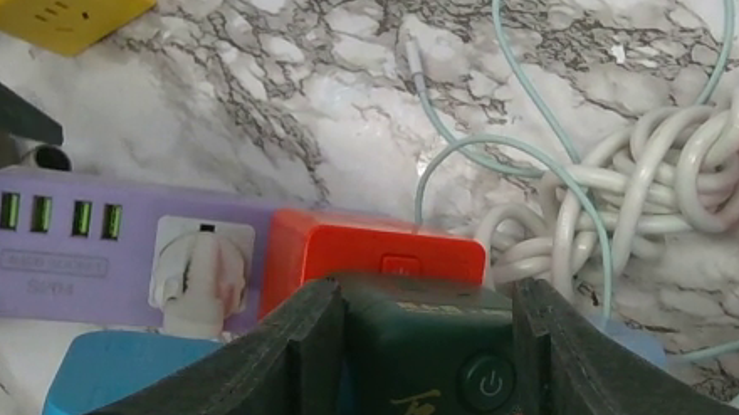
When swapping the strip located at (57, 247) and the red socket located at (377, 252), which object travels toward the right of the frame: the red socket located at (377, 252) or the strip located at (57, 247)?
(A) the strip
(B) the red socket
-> A
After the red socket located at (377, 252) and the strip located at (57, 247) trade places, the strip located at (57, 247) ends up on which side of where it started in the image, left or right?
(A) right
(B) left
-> A
